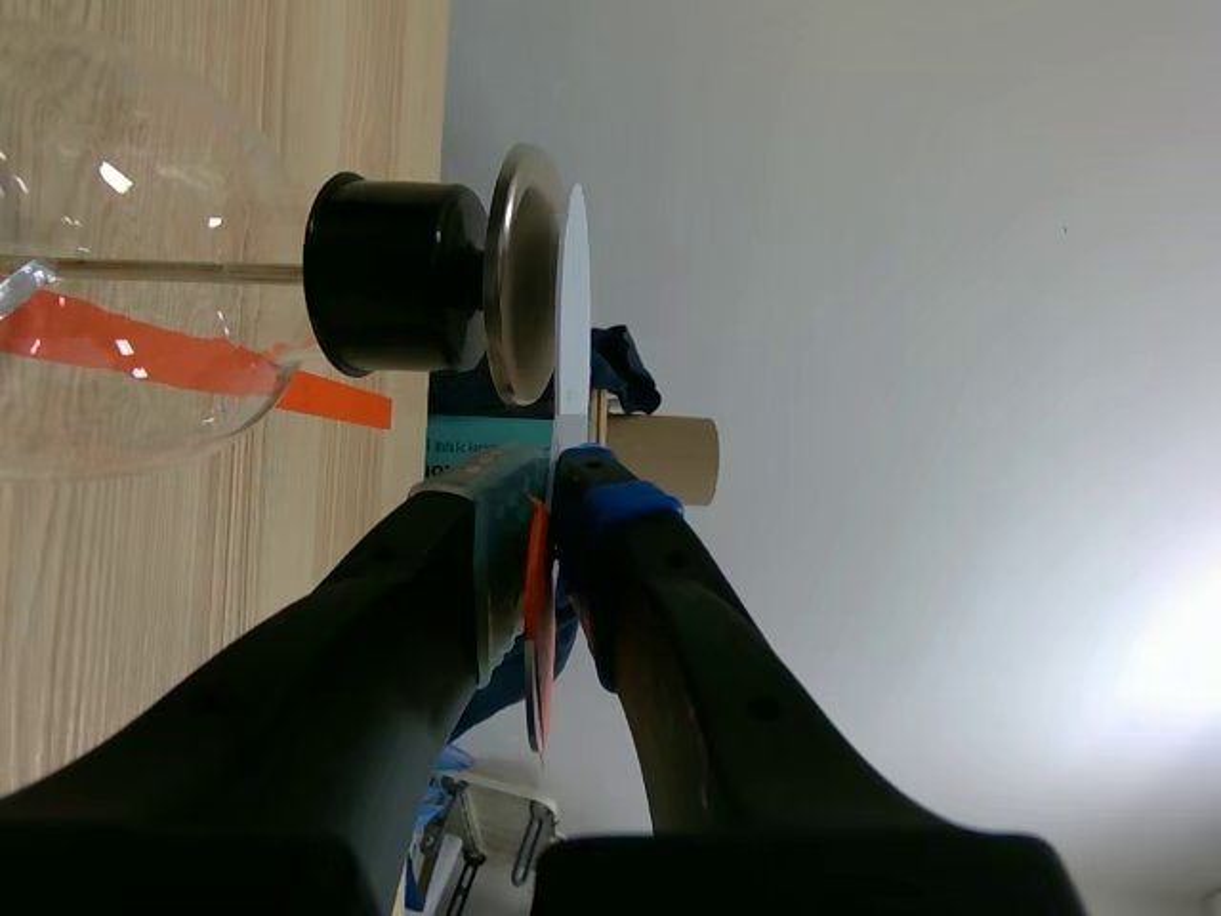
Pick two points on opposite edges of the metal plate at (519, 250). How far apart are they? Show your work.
Real span ~ 4.6 cm
Opposite edges: (513, 401), (530, 146)
Apparent span = sqrt((530 - 513)**2 + (401 - 146)**2) = 256 px
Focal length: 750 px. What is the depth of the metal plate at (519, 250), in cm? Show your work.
Depth = focal length * real span / apparent span = 750 * 4.6 / 256 = 13.5 cm
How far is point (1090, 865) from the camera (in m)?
1.973
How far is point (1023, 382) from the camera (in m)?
1.095
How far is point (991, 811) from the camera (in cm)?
186.4
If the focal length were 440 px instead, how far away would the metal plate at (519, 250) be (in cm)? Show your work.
Depth = focal length * real span / apparent span = 440 * 4.6 / 256 = 7.9 cm
